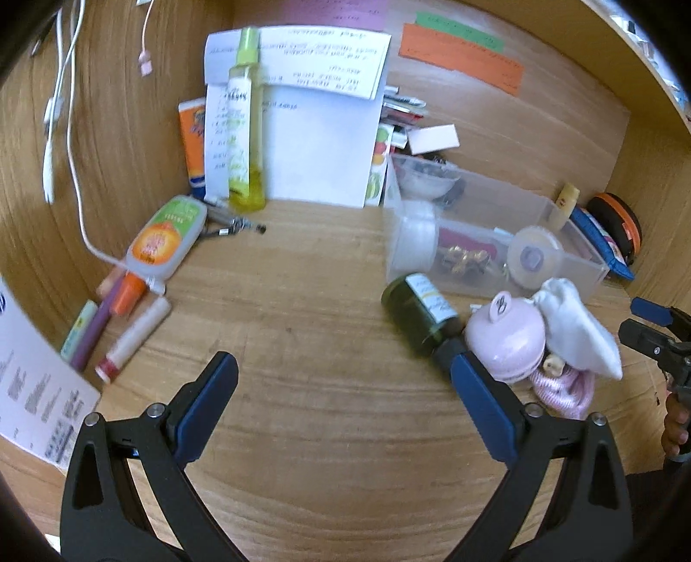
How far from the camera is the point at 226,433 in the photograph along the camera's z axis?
0.412ft

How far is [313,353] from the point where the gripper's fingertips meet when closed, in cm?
5.2

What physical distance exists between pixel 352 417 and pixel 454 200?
29.2 centimetres

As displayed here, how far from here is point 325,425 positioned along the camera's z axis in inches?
5.52

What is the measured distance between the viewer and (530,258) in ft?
0.632

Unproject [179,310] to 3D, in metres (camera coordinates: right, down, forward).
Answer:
(-0.133, 0.023, 0.182)

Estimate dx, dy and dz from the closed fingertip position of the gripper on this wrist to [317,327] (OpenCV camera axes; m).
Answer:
(-0.021, -0.001, 0.060)

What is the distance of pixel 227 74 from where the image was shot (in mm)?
202

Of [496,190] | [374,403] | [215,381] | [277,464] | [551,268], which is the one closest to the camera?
[215,381]

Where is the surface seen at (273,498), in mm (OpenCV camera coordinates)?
(-39, 116, 103)

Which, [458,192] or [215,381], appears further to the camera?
[458,192]

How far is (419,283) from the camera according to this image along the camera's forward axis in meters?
0.179

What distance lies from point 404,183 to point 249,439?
0.315 m

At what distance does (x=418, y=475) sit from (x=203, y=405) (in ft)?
0.406

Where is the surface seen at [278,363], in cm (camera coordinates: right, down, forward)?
(-4.5, 5.4, 16.6)

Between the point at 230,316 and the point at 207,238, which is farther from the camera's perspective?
the point at 207,238

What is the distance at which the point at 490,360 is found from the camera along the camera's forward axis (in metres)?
0.147

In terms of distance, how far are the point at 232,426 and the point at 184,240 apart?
17.2 centimetres

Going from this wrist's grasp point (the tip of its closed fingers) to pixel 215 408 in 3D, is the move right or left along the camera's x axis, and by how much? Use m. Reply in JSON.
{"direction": "left", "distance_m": 0.048}

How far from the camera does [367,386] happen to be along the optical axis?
0.531 ft

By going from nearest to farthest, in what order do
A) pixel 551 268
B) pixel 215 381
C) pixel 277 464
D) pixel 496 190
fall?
1. pixel 215 381
2. pixel 277 464
3. pixel 551 268
4. pixel 496 190

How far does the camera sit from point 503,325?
5.92 inches

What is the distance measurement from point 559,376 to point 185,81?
1.532 feet

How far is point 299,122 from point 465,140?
0.273 m

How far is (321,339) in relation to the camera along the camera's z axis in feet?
0.606

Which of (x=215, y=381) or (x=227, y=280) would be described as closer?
(x=215, y=381)

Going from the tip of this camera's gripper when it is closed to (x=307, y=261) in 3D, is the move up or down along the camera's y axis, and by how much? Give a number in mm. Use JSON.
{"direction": "up", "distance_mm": 53}
